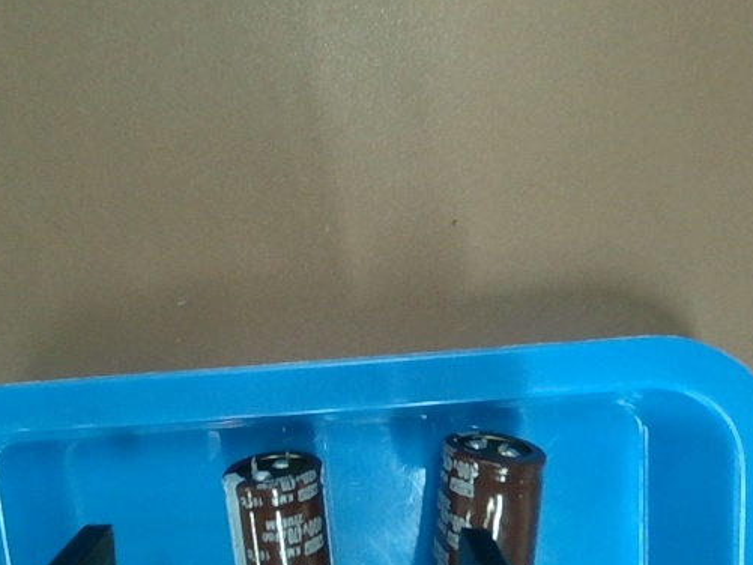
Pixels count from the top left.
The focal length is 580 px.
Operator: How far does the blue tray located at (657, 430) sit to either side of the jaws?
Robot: right: 11.5 cm
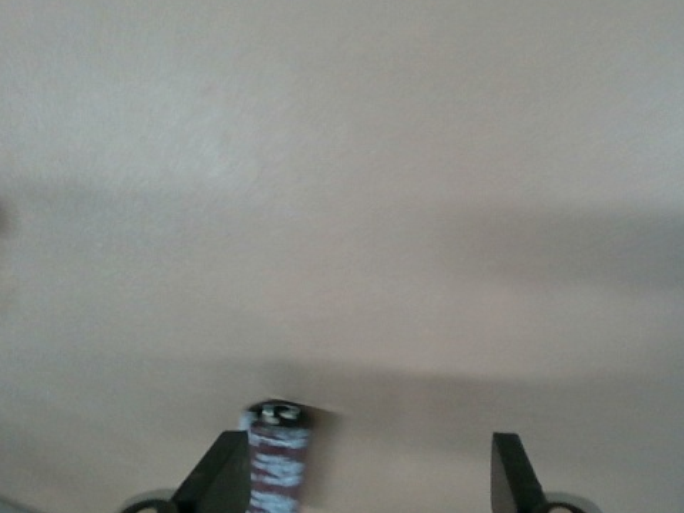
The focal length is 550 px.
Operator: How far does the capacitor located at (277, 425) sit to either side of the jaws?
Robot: left: 4.1 cm
